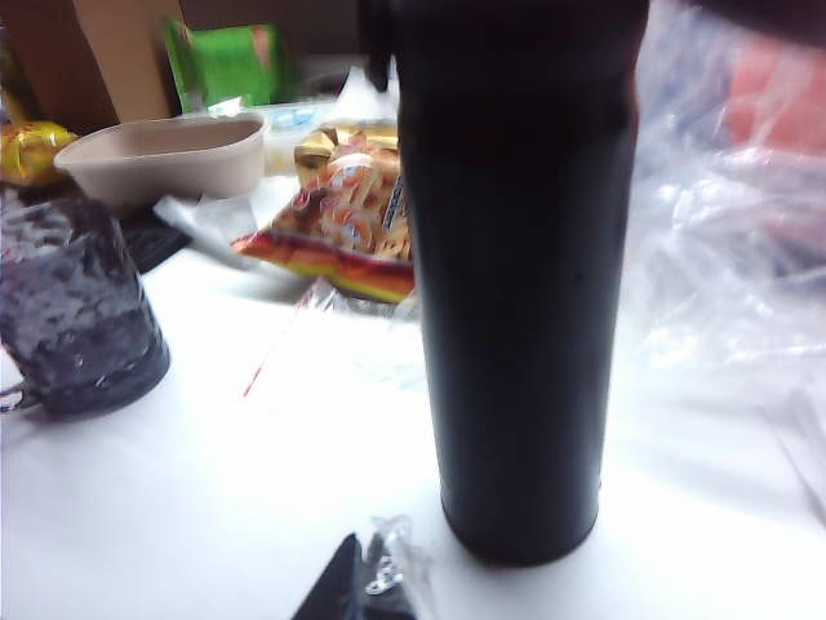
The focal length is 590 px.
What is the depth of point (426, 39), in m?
0.13
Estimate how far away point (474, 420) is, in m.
0.19
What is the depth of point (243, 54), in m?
0.71
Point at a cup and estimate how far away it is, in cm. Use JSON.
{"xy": [81, 336], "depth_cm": 29.9}
